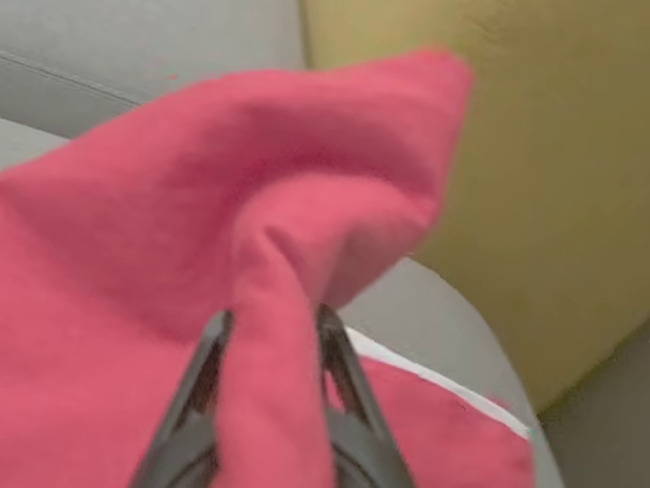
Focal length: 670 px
Can you measure the spot at pixel column 280, row 480 to the spot at pixel column 559, row 88, in cm? Leave out the unit. 42.3
Tell me which of the spot at pixel column 622, row 444 and the spot at pixel column 355, row 116 sits nearer to the lens. spot at pixel column 355, row 116
What's the distance to the spot at pixel column 559, row 88 from the camera position, in cm? Leave out the unit. 44.4
How far from the camera would you say the spot at pixel column 365, row 11 is, in cm? Leave out the unit. 61.0
Of the spot at pixel column 29, row 90 and the spot at pixel column 295, row 52, which is a longer way from the camera? spot at pixel column 295, row 52
How much distance separates the camera from the spot at pixel column 280, row 480, in cm? Leave out the unit. 6.8
How far would I have to move to get from the spot at pixel column 365, row 11 to the spot at pixel column 622, row 444 in a straight line, in cm? Leave out the unit. 44.1
